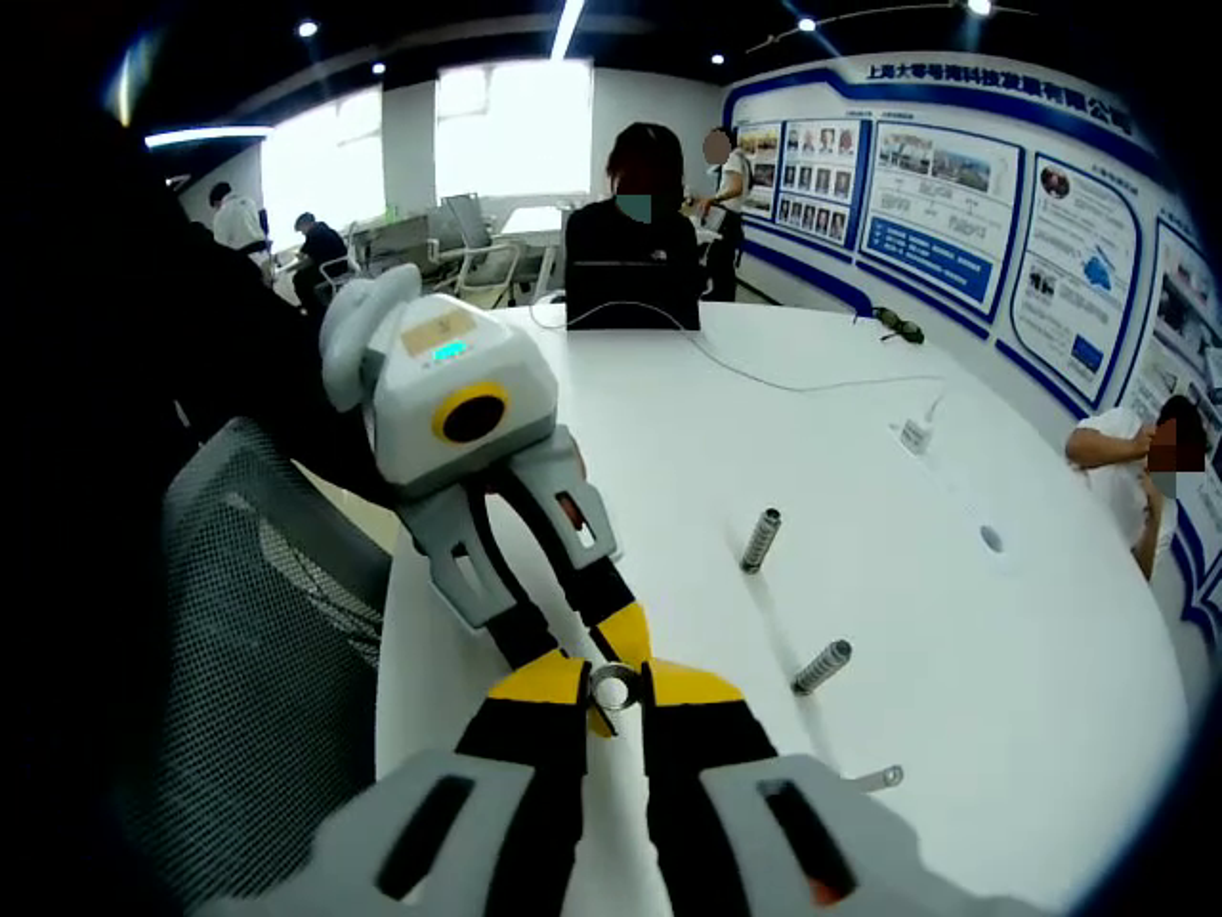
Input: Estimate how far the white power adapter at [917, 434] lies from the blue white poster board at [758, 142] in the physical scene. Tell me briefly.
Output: 402.2 cm
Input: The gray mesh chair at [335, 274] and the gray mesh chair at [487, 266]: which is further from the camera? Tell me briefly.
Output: Farther: the gray mesh chair at [335, 274]
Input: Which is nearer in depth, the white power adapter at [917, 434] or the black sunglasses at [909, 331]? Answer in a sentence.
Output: Pretty sure it's the white power adapter.
